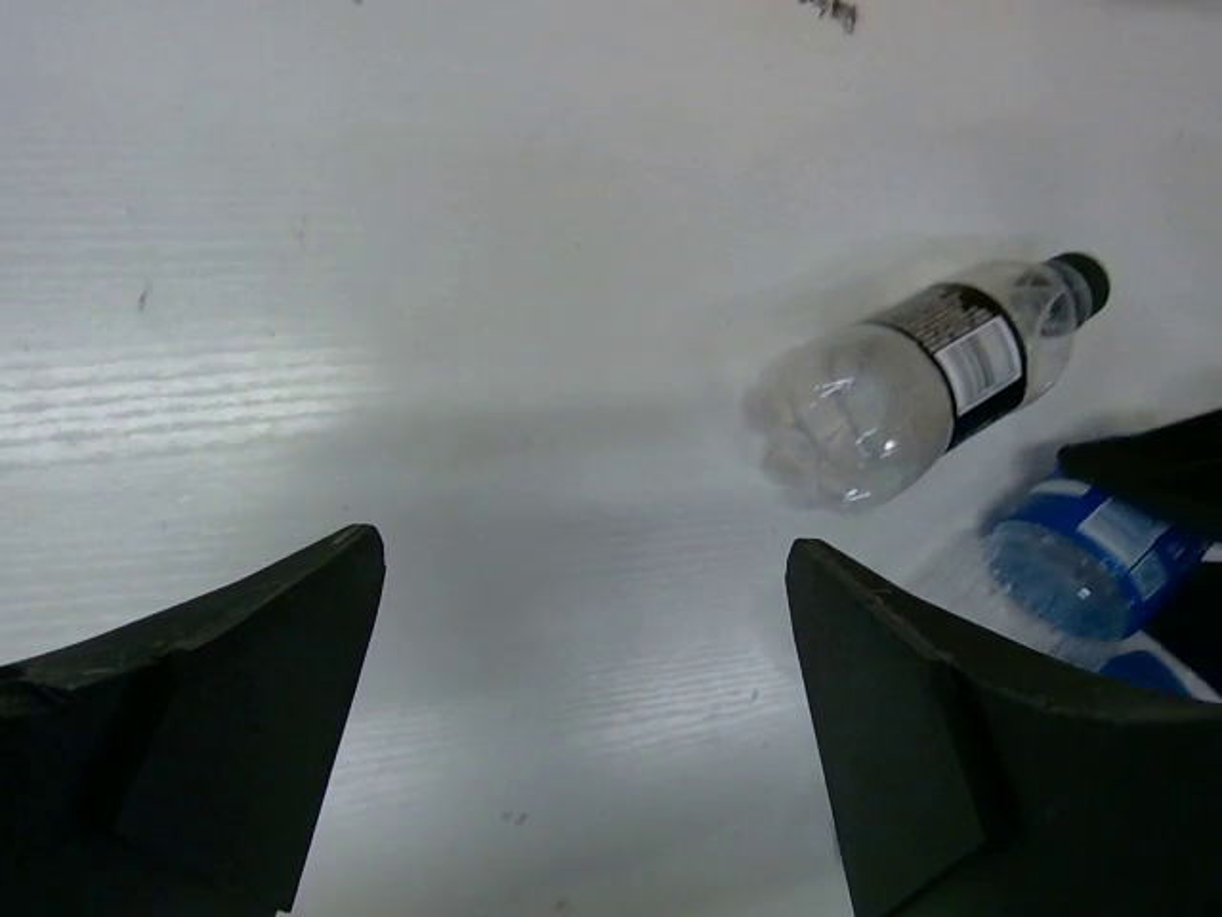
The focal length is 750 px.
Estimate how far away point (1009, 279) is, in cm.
27.4
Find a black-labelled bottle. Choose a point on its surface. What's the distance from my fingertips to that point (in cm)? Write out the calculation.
Where the fingertips would meet: pixel (580, 549), depth: about 14.9 cm
Black-labelled bottle: pixel (871, 400), depth: about 24.8 cm
Forward = object depth - fingertip depth = 24.8 - 14.9 = 9.9 cm
Right of the fingertips: about 9.2 cm
Down from the fingertips: about -3.8 cm
Total distance = sqrt(forward^2 + right^2 + down^2) = sqrt(9.9^2 + 9.2^2 + (-3.8)^2) = 14.0 cm
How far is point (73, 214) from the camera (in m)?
0.22
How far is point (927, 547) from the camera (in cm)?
32.3
